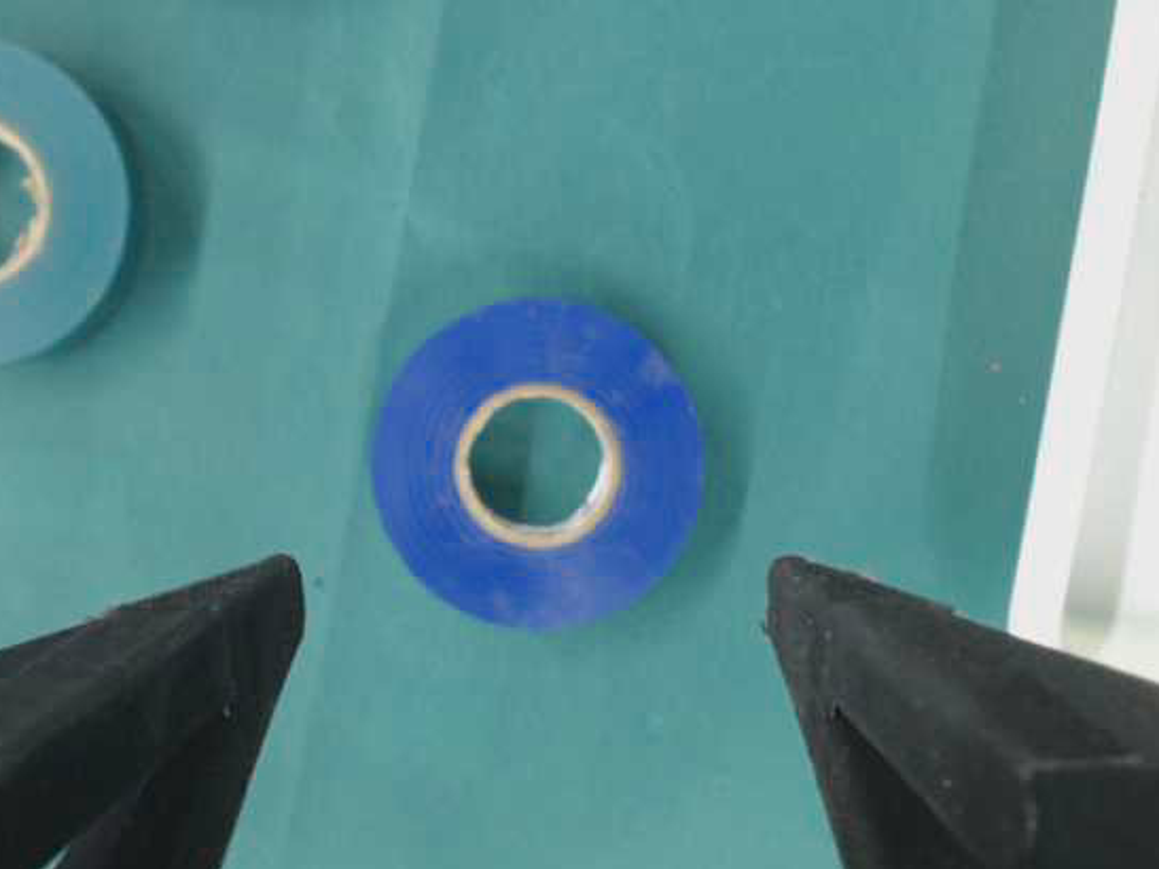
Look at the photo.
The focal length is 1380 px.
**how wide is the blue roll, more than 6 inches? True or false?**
false

